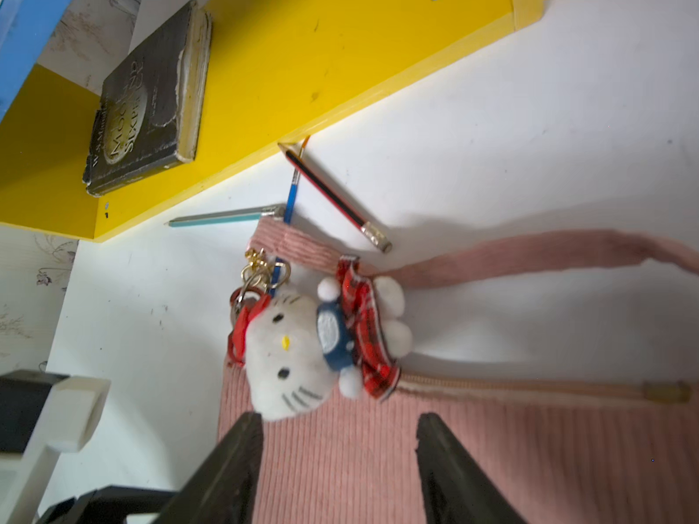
The depth offset of point 331,51 relative to point 501,48 is 1.8 in.
The segment joining point 584,86 and point 501,48 has a length of 1.8 in.
Going straight from point 542,158 to point 331,51 covers 5.9 in.
As far as I can tell, point 584,86 is 5.3 in from the camera.
Given point 215,375 and point 542,158, the farther one from the lens is point 215,375.
Relative to the camera, point 68,421 sits at a depth of 5.5 in.
